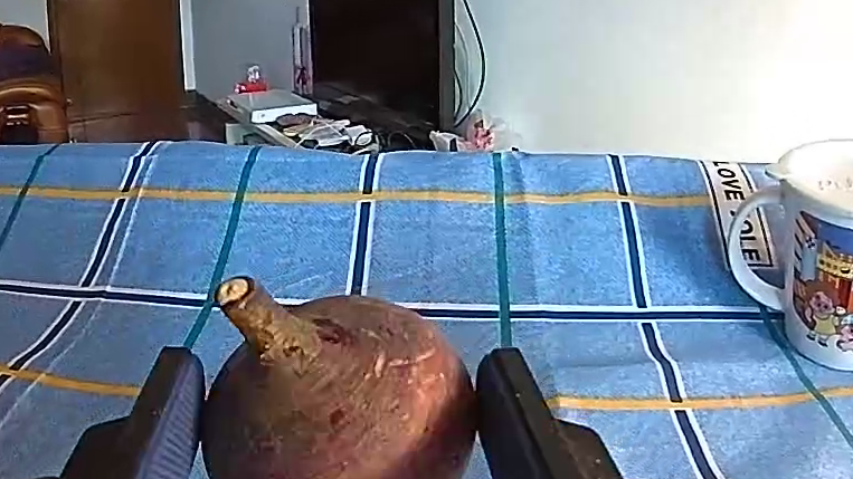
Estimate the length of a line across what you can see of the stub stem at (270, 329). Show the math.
Physical size: about 1.9 cm
Edge pixels: (218, 289), (311, 361)
Size in the image = sqrt((311 - 218)^2 + (361 - 289)^2) = 118 px
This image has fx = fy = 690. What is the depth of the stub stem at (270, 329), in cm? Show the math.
Distance = focal length * physical size / size in the image = 690 * 1.9 / 118 = 11.1 cm
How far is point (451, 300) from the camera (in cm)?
35.4
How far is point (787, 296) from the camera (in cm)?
30.0
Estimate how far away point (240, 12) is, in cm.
347.5
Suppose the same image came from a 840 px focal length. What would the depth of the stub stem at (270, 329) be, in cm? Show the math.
Distance = focal length * physical size / size in the image = 840 * 1.9 / 118 = 13.5 cm
